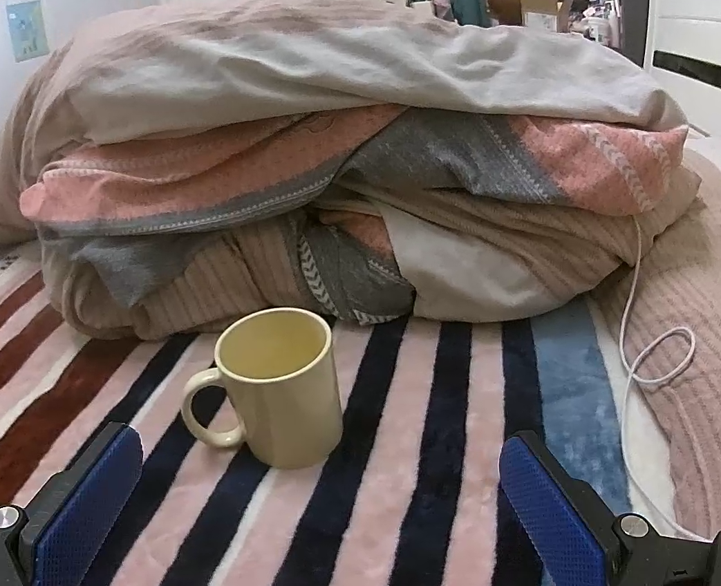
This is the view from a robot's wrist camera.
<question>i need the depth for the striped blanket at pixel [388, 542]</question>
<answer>23.5 cm</answer>
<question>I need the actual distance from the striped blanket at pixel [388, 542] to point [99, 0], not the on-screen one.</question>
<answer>345.0 cm</answer>
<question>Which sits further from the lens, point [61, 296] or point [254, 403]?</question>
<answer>Point [61, 296]</answer>
